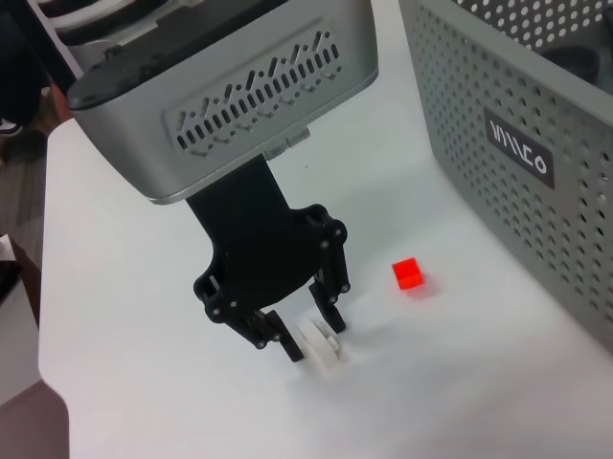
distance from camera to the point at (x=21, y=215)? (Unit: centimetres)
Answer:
231.1 centimetres
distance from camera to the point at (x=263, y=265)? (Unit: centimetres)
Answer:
27.3 centimetres
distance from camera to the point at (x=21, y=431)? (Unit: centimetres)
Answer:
72.6 centimetres
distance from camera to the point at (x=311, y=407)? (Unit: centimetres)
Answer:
34.0 centimetres
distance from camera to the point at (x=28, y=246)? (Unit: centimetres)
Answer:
214.4 centimetres
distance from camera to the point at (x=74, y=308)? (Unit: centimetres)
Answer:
47.0 centimetres
